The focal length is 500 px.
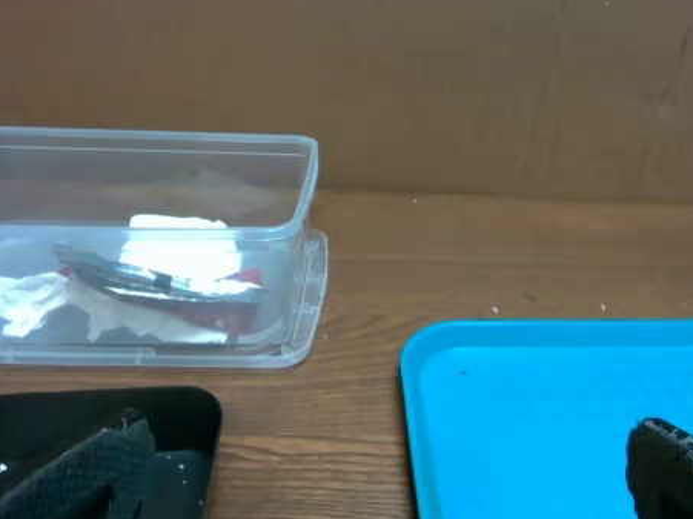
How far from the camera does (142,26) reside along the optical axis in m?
0.565

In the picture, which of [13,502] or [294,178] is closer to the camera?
[13,502]

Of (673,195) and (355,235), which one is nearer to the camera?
(355,235)

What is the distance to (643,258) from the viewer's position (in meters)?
0.481

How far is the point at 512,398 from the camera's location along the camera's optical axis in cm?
31.7

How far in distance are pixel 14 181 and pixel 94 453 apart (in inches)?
19.37

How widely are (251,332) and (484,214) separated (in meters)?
0.332

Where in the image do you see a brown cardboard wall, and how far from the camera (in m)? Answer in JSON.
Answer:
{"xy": [438, 76], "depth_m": 0.548}

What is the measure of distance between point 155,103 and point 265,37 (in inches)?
6.19

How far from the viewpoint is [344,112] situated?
581 millimetres

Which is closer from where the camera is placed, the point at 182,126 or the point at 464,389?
the point at 464,389

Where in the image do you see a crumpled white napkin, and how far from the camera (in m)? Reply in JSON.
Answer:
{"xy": [185, 249], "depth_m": 0.305}

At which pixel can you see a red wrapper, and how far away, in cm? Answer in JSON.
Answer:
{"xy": [231, 280], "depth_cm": 32.2}

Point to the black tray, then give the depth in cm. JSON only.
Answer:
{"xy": [194, 421], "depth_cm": 27.9}

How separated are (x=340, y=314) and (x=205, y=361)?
0.110 meters

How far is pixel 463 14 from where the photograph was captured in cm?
51.3

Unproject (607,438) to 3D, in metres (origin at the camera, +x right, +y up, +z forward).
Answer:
(0.159, -0.109, 0.287)

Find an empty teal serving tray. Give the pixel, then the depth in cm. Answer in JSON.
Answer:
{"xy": [638, 398], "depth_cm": 31.4}

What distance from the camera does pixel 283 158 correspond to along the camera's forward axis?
1.511 feet

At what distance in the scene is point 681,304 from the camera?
41.1cm

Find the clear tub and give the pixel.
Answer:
(292, 200)

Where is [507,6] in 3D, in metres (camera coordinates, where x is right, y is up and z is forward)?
(0.169, 0.264, 0.505)

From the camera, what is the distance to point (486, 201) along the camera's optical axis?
1.968 ft
